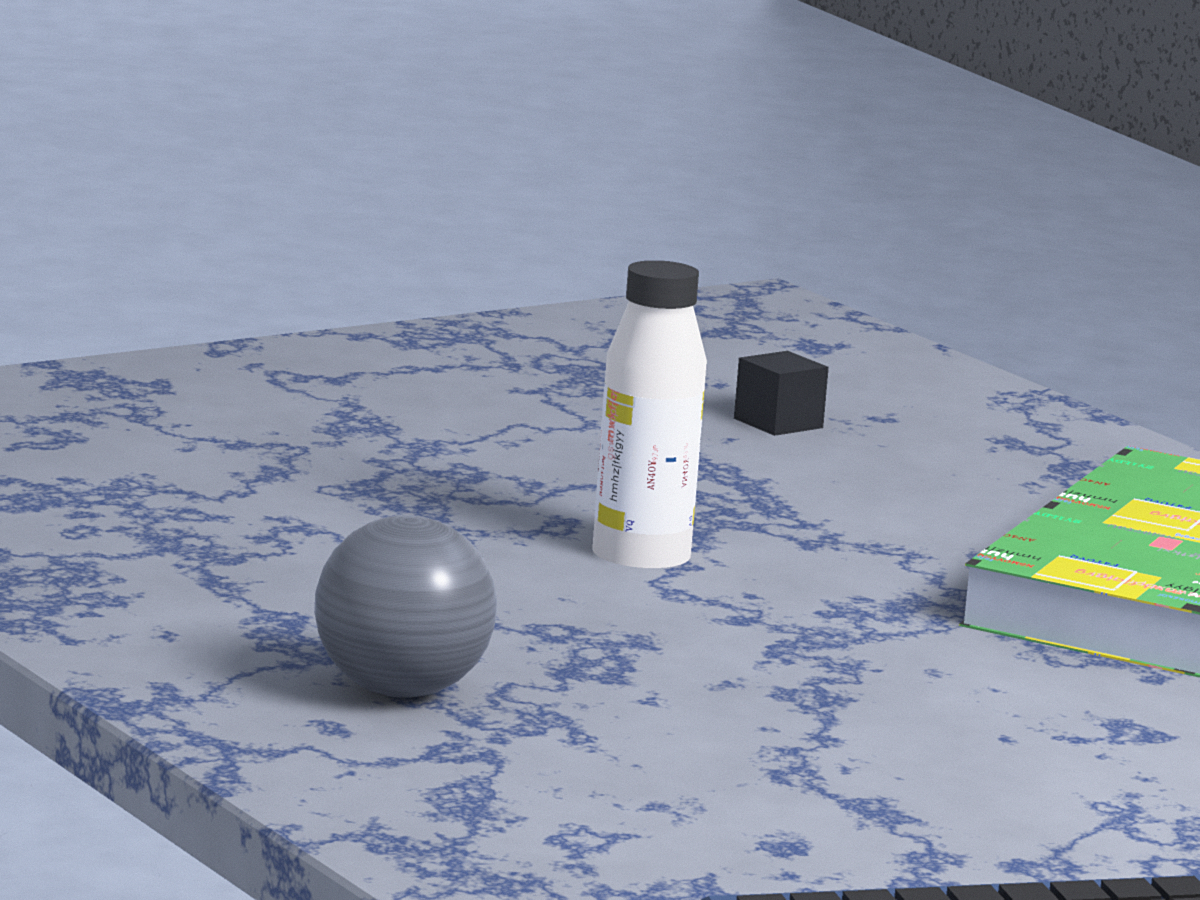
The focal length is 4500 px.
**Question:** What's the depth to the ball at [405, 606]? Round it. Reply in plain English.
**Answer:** In camera coordinates, the ball at [405, 606] has a depth of 6 feet.

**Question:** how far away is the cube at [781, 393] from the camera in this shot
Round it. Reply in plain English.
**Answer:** The distance from the camera to the cube at [781, 393] comes out to 7 feet.

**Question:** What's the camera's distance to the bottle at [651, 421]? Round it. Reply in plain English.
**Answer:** In camera coordinates, the bottle at [651, 421] has a depth of 6 feet.

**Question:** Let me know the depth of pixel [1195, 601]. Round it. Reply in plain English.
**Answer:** The camera sees pixel [1195, 601] at a depth of 6 feet.

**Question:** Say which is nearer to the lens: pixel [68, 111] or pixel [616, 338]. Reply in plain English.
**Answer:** Comparing how far pixel [68, 111] and pixel [616, 338] are from the camera, the nearer is pixel [616, 338].

